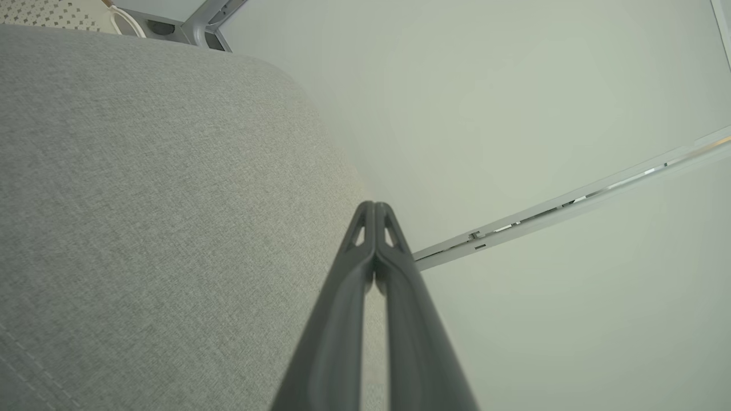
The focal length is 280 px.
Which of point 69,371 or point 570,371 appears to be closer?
point 69,371

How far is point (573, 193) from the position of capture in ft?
2.611

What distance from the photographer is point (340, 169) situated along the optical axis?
46.9 centimetres

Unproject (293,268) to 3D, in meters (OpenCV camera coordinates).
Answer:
(-0.069, 0.071, 0.270)

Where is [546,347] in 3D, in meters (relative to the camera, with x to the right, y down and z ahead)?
(0.629, 0.530, 0.937)

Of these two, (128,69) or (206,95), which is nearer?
(128,69)

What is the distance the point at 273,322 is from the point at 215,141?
17.1 cm

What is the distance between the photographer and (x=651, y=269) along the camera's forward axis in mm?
801

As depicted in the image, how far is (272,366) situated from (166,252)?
116mm

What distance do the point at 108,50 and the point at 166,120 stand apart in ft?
0.242

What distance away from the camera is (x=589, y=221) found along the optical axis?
31.81 inches

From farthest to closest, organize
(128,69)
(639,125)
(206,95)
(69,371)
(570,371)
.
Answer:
(570,371), (639,125), (206,95), (128,69), (69,371)

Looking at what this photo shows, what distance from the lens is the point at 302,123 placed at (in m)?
0.435

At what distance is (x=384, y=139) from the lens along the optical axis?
2.862 feet

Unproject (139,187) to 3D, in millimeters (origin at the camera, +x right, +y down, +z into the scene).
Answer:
(-152, -5, 183)

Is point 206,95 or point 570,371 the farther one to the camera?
point 570,371

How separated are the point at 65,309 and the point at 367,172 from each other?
2.629 feet

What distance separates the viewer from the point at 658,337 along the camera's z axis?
2.765ft

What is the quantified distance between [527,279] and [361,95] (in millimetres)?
794

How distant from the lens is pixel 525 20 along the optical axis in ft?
2.309

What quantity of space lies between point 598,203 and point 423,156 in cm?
52.2

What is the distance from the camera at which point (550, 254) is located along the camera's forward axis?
85.7 centimetres

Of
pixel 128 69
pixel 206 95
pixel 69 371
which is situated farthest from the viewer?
pixel 206 95
